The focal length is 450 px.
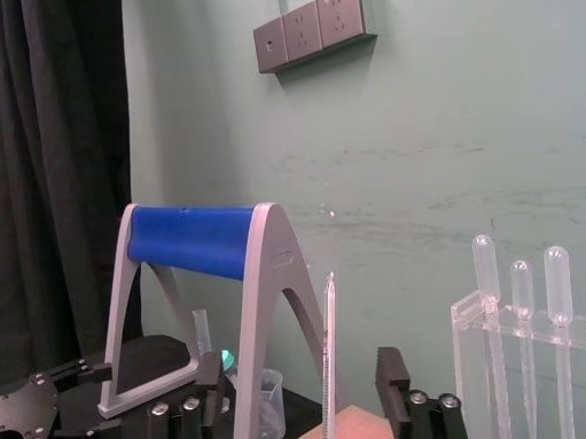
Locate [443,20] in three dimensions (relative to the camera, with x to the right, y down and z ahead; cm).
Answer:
(21.4, -28.6, 64.4)

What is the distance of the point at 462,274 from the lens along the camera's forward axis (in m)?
0.70

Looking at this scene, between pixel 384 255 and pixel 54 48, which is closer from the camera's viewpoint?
pixel 384 255

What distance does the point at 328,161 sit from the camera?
2.797 ft

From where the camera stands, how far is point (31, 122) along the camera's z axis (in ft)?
3.06

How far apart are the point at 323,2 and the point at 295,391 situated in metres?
0.81

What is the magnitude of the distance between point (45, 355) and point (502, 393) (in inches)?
39.26

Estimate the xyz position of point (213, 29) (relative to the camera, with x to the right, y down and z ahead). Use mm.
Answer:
(-183, -441, 1023)

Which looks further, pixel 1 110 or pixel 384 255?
pixel 1 110

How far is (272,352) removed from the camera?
108.0 cm

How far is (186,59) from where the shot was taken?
112.4cm

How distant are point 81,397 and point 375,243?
20.99 inches

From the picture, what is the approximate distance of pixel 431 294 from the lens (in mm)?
745

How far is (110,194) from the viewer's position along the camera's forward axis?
3.254 feet

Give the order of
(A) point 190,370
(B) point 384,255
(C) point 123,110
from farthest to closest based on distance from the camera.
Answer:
(C) point 123,110
(B) point 384,255
(A) point 190,370

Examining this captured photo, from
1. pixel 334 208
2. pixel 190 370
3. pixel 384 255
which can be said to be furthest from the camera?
pixel 334 208

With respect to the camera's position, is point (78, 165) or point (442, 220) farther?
point (78, 165)

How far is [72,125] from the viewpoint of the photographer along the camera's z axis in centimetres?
91.9

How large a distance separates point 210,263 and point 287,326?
1.959 feet

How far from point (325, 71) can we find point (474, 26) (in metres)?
0.27

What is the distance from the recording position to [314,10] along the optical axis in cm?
75.5

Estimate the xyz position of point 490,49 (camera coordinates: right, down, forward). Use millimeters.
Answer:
(264, -228, 607)

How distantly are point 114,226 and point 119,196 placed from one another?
24.6 cm
